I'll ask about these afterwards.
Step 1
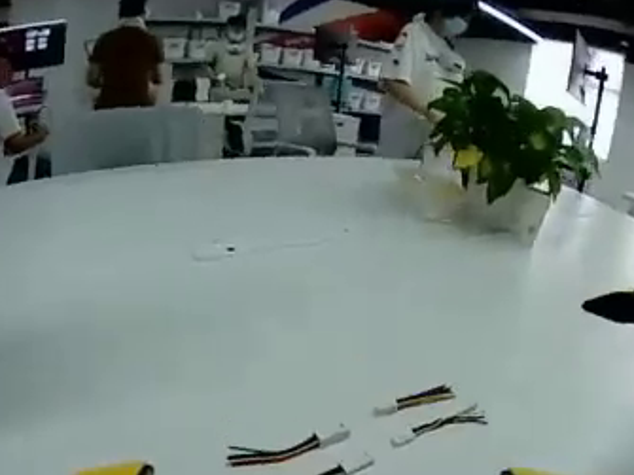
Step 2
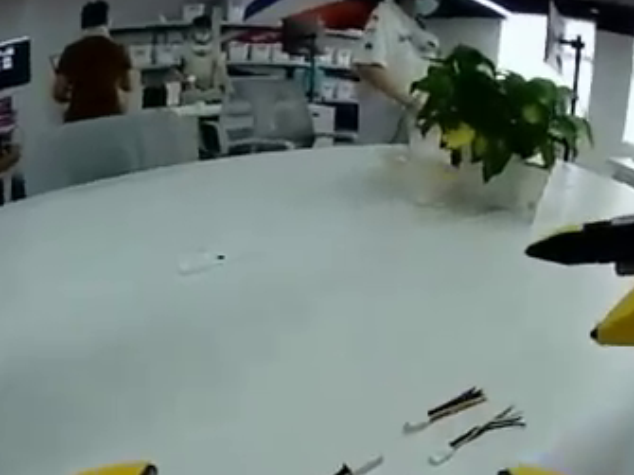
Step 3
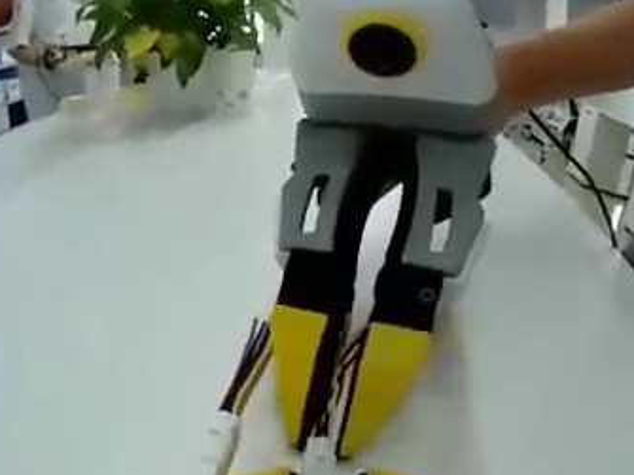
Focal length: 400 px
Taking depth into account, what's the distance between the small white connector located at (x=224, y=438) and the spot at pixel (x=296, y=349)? 3.9 centimeters
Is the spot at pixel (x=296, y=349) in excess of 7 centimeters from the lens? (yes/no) yes
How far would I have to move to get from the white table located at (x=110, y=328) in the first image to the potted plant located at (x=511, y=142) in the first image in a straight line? 74.6 centimeters
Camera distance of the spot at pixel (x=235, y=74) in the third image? 64.0 centimeters
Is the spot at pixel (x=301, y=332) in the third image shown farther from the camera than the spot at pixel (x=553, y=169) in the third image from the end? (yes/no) no
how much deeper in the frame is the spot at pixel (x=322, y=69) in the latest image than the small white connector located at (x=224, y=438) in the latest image 2.2 centimeters
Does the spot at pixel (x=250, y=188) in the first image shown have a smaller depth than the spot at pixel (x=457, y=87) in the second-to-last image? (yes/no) no
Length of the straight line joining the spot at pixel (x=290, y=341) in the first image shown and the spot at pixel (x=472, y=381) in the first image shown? 18.3 centimeters
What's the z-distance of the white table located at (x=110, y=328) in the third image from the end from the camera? 36.3 centimeters
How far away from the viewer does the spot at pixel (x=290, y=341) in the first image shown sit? 38.1 centimeters
